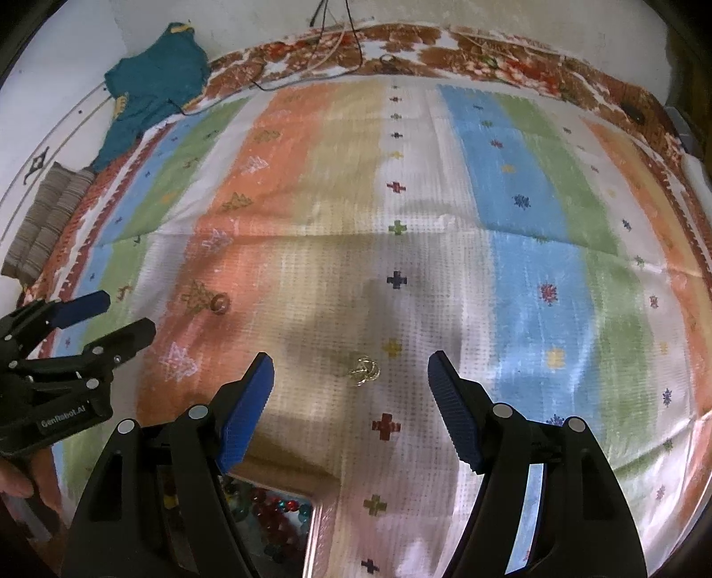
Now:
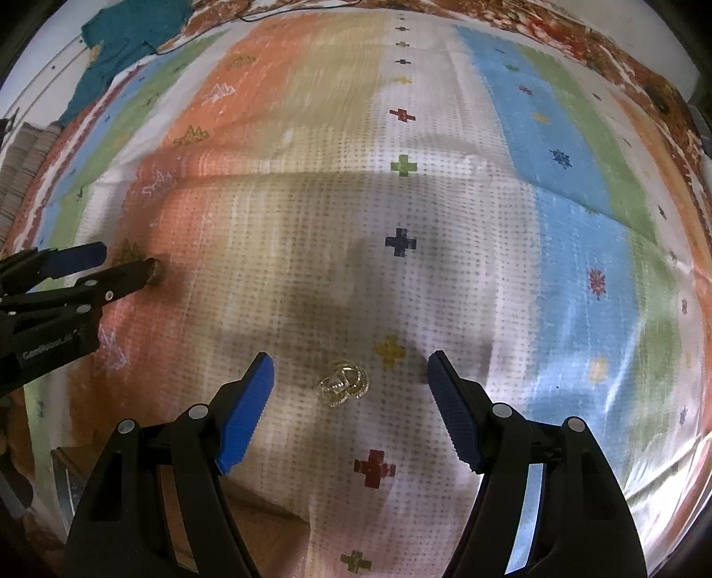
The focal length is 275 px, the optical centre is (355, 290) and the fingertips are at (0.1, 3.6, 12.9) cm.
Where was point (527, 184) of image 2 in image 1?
[485, 230]
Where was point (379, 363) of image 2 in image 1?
[386, 356]
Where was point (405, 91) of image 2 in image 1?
[399, 165]
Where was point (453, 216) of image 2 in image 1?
[431, 259]
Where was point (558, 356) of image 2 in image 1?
[514, 348]
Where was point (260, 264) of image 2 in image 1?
[305, 298]
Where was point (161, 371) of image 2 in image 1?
[230, 374]
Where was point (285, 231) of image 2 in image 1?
[321, 276]
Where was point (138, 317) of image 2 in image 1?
[208, 337]
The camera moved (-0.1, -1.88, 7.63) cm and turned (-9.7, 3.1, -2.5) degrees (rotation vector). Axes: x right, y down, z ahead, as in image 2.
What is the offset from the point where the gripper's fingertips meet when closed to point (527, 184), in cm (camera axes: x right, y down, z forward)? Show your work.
Match in image 1: (485, 230)
Lens distortion: too large to triangulate
Depth ≈ 14.0 cm
Right of the camera ≈ 11.0 cm
Down from the camera ≈ -6.8 cm
From the fingertips = (right, down, depth) − fingertips = (11.0, -6.8, 14.0) − (0.1, 3.6, 12.9) = (10.9, -10.4, 1.1) cm
Between the fingers? no
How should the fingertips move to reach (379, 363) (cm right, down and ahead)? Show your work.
Match in image 1: (386, 356)
Lens distortion: small
Corrected for the turn = (386, 356) rotated by (9.7, -3.1, 2.5) degrees = (369, 309)
Disparity in y = 309 − 363 = -54 px
Pixels from centre = 309 − 290 = 19 px
Depth = (focal length × move down − pixels from centre × move ahead) / disparity = (275 × (-1.88) − 19 × 7.63) / (-54) = (-517 − 144.97) / (-54) = -661.97 / (-54) = 12.3 cm
Right of the camera = (x − centre x) × depth / focal length = (379 − 355) × 12.3 / 275 = 1.1 cm
Down from the camera = (y − centre y) × depth / focal length = (363 − 290) × 12.3 / 275 = 3.3 cm
From the fingertips = (right, down, depth) − fingertips = (1.1, 3.3, 12.3) − (0.1, 3.6, 12.9) = (1.0, -0.3, -0.6) cm
Between the fingers? yes
